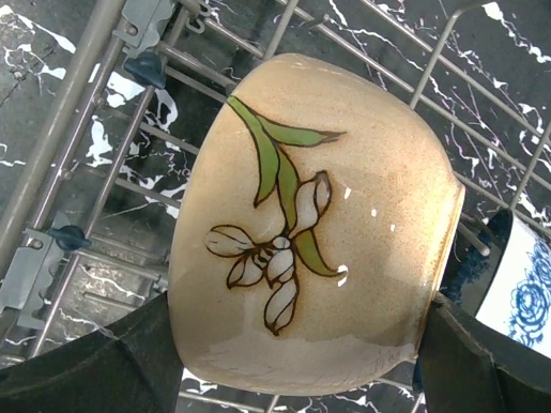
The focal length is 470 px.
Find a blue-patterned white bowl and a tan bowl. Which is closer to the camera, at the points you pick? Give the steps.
Blue-patterned white bowl: pixel (505, 284), depth ≈ 21.6 cm
Tan bowl: pixel (319, 214), depth ≈ 11.1 cm
Compare the depths: 11.1 < 21.6
Closer to the camera: tan bowl
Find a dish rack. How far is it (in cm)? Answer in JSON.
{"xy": [111, 273], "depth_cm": 26.3}
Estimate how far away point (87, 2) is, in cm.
22.7
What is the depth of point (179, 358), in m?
0.128
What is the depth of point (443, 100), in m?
0.321
